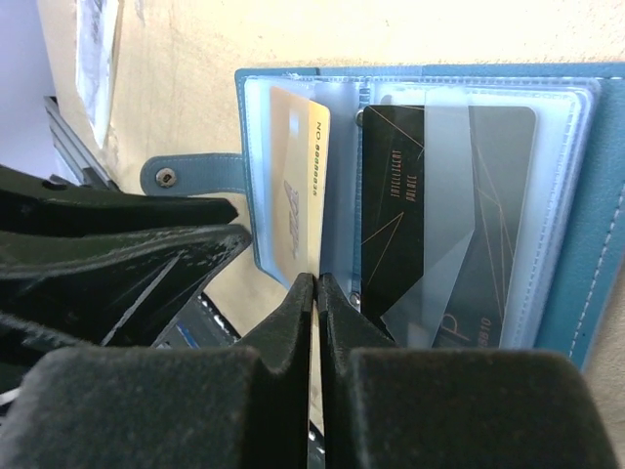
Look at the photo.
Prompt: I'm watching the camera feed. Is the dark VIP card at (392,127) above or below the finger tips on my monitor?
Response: Above.

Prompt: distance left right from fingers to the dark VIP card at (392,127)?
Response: 2.4 centimetres to the right.

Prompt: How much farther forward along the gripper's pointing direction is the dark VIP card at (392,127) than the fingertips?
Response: 1.9 centimetres.

